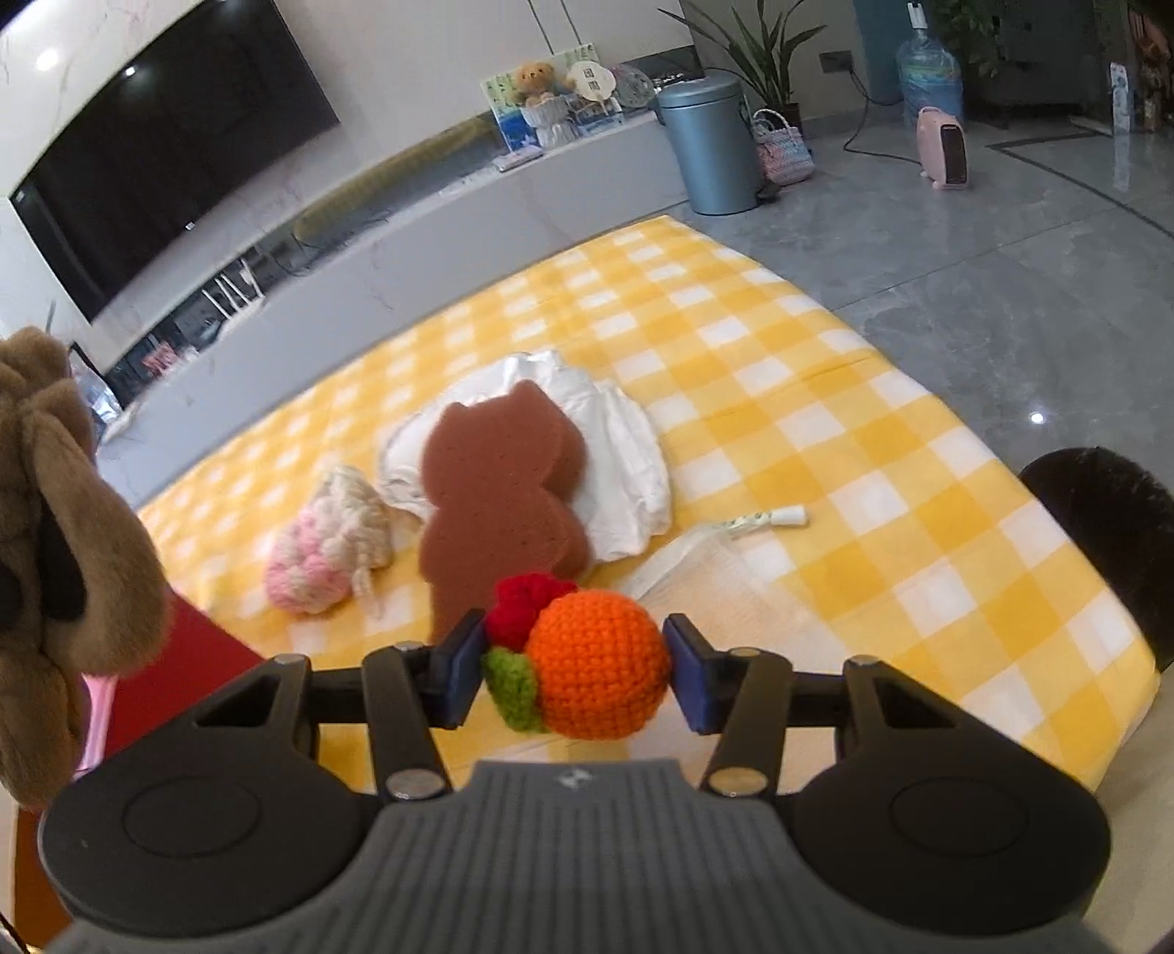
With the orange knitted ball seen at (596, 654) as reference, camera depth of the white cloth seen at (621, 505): farther.
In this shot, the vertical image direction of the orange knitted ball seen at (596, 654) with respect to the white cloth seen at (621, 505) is down.
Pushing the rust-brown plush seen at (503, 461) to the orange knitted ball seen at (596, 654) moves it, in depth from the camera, closer
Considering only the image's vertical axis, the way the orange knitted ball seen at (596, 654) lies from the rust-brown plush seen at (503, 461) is down.
